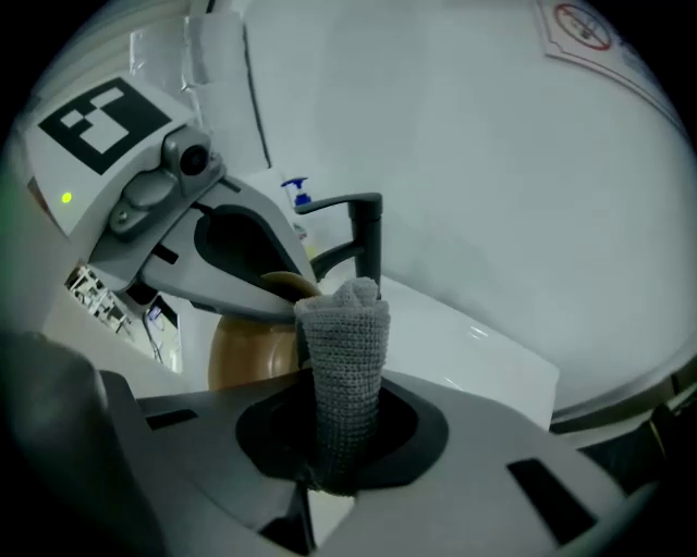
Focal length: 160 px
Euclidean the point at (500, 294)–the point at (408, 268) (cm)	16.3
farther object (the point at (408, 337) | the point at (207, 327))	point at (207, 327)
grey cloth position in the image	(344, 348)
